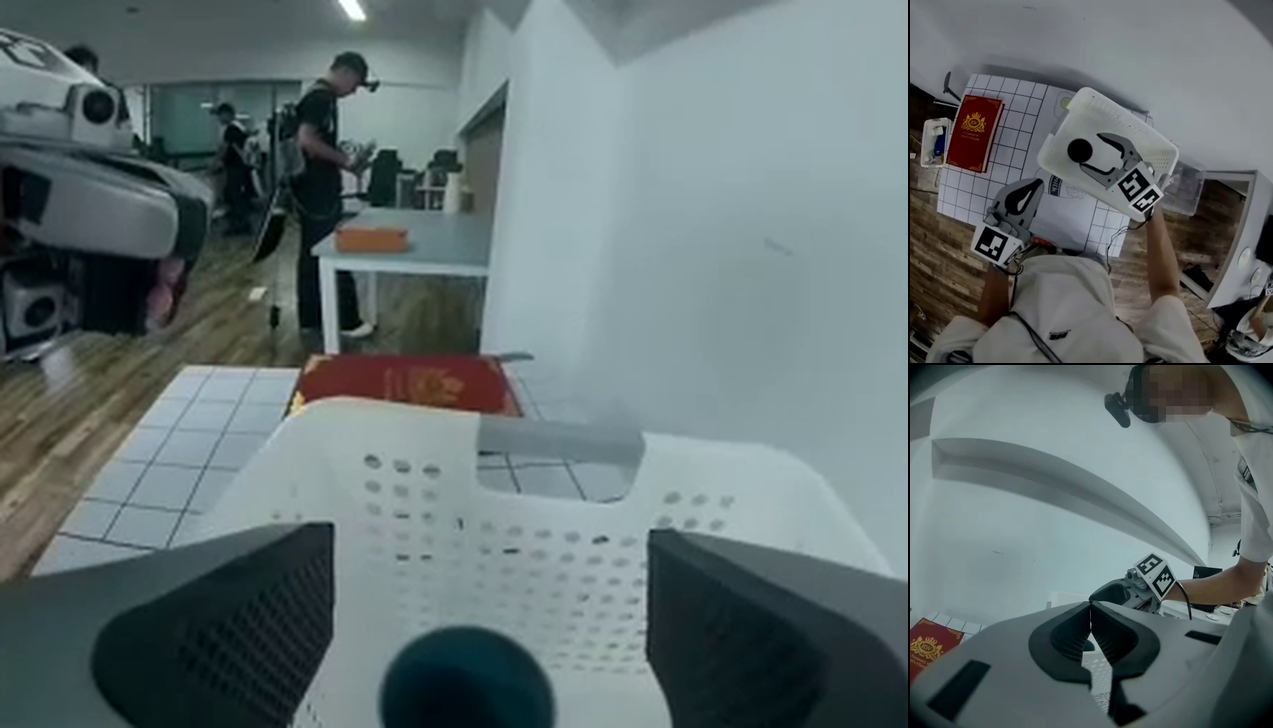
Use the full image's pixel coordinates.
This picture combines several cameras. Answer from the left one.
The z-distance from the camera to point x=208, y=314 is 113.9 inches.
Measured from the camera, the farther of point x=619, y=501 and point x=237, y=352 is point x=237, y=352.
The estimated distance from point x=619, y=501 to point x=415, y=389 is 14.4 inches.
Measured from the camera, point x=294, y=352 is 99.4 inches away.
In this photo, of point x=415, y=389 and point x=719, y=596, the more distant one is point x=415, y=389.
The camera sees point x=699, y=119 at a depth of 20.6 inches.
